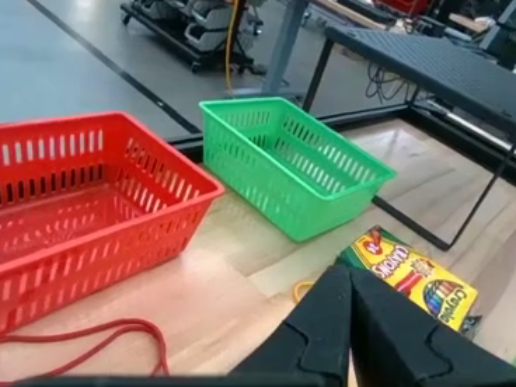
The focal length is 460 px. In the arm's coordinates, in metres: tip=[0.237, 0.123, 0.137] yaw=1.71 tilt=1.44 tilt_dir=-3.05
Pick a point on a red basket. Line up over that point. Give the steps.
Red basket: at (44, 206)
Where the gripper would land: below the picture
Gap right in the picture: about -0.154 m
Gap up in the picture: about 0.180 m
Picture right, in the arm's axes = (cos(yaw), sin(yaw)) = (cos(1.71), sin(1.71)) = (-0.139, 0.990)
Picture up, in the arm's axes = (-sin(yaw), cos(yaw)) = (-0.990, -0.139)
Move = gap right * picture right + gap up * picture up = -0.154 * (-0.139, 0.990) + 0.180 * (-0.990, -0.139) = (-0.157, -0.177) m
New position = tip + move = (0.237, 0.123) + (-0.157, -0.177) = (0.080, -0.054) m
Distance to move = sqrt((-0.157)^2 + (-0.177)^2) = 0.237 m
Lined up before moving (within 0.02 m)? 0.237 >= 0.02, so no
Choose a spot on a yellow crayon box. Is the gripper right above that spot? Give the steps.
Yellow crayon box: at (436, 290)
Where the gripper would land: below the picture
Gap right in the picture: about 0.125 m
Gap up in the picture: about 0.180 m
Picture right, in the arm's axes = (cos(yaw), sin(yaw)) = (cos(1.71), sin(1.71)) = (-0.139, 0.990)
Picture up, in the arm's axes = (-sin(yaw), cos(yaw)) = (-0.990, -0.139)
Move = gap right * picture right + gap up * picture up = 0.125 * (-0.139, 0.990) + 0.180 * (-0.990, -0.139) = (-0.196, 0.099) m
New position = tip + move = (0.237, 0.123) + (-0.196, 0.099) = (0.041, 0.222) m
Distance to move = sqrt((-0.196)^2 + 0.099^2) = 0.220 m
Lined up (within 0.02 m)? 0.220 >= 0.02, so no
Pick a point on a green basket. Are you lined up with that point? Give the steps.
Green basket: at (286, 177)
Where the gripper would land: below the picture
Gap right in the picture: about -0.003 m
Gap up in the picture: about 0.226 m
Picture right, in the arm's axes = (cos(yaw), sin(yaw)) = (cos(1.71), sin(1.71)) = (-0.139, 0.990)
Picture up, in the arm's axes = (-sin(yaw), cos(yaw)) = (-0.990, -0.139)
Move = gap right * picture right + gap up * picture up = -0.003 * (-0.139, 0.990) + 0.226 * (-0.990, -0.139) = (-0.223, -0.034) m
New position = tip + move = (0.237, 0.123) + (-0.223, -0.034) = (0.014, 0.089) m
Distance to move = sqrt((-0.223)^2 + (-0.034)^2) = 0.226 m
Lined up (within 0.02 m)? 0.226 >= 0.02, so no
